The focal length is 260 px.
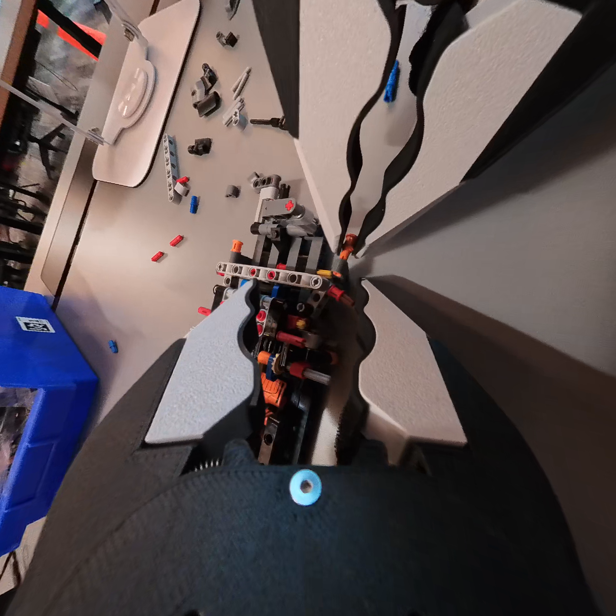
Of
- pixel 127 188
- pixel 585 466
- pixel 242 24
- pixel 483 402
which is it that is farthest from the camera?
pixel 127 188

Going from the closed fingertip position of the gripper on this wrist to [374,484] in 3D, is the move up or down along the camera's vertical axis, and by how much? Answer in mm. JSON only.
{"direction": "down", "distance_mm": 49}

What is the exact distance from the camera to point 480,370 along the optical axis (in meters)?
0.12

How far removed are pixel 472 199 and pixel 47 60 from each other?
577.8cm

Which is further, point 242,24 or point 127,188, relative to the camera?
point 127,188

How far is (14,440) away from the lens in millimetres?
285

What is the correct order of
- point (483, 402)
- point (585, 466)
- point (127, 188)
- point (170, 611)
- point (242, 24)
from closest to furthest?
point (170, 611) < point (483, 402) < point (585, 466) < point (242, 24) < point (127, 188)

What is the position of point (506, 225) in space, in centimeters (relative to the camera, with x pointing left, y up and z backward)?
(-9.3, 3.9, -12.1)

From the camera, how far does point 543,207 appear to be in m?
0.12

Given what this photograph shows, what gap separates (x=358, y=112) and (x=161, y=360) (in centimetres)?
10.0

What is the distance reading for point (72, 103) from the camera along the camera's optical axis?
9.463 ft

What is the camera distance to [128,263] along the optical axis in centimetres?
29.8

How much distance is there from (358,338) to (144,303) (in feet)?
0.82

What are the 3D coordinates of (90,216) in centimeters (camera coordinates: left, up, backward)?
(31.2, 13.1, -37.1)

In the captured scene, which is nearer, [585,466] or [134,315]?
[585,466]

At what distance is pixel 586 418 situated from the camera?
100mm

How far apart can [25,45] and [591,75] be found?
2.17m

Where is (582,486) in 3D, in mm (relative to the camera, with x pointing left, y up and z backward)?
(-105, -68, -98)

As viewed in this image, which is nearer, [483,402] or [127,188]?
[483,402]

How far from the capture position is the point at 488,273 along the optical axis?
0.12m

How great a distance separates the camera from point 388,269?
0.15 metres

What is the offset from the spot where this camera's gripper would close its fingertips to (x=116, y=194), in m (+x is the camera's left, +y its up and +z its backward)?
(0.251, 0.133, -0.186)

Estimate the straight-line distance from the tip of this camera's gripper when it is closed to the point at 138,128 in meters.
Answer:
0.34

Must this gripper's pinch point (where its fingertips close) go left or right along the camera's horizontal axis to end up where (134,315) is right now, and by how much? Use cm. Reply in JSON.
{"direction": "left", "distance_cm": 18.5}

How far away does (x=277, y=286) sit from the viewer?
0.15 metres

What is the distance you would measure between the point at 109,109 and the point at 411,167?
0.49m

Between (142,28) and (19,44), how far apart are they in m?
1.30
